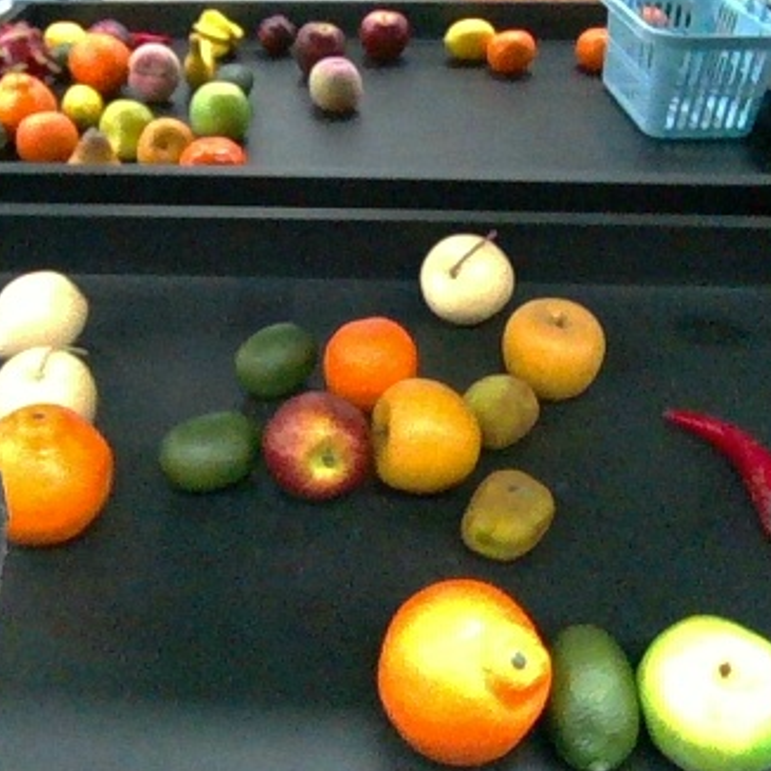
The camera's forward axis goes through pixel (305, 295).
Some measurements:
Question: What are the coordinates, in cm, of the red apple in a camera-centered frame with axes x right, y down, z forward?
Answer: 0.9, 10.9, 69.6

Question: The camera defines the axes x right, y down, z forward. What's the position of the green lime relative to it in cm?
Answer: -7.4, 11.8, 70.6

